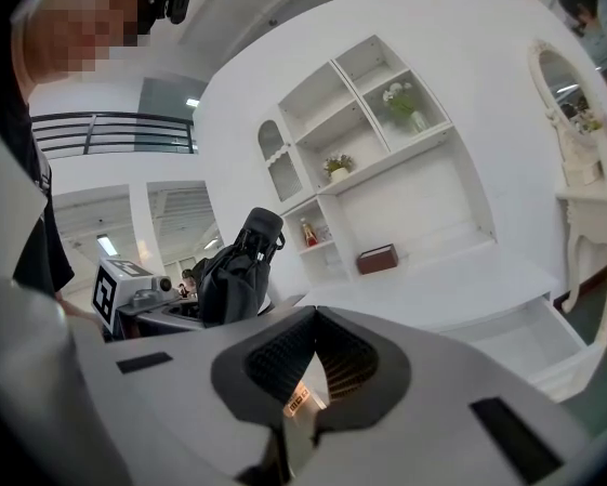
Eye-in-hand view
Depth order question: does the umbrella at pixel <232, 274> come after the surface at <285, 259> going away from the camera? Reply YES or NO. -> NO
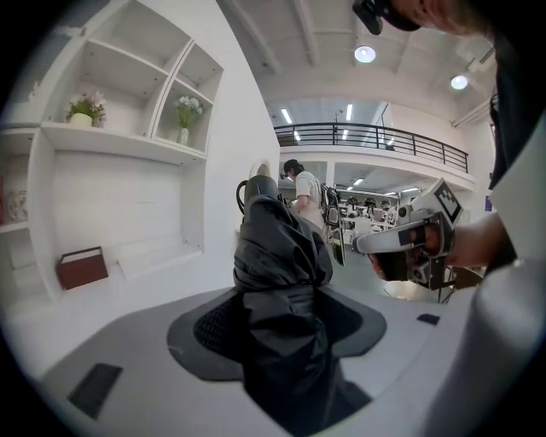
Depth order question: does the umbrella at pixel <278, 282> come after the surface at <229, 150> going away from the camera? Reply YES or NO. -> NO
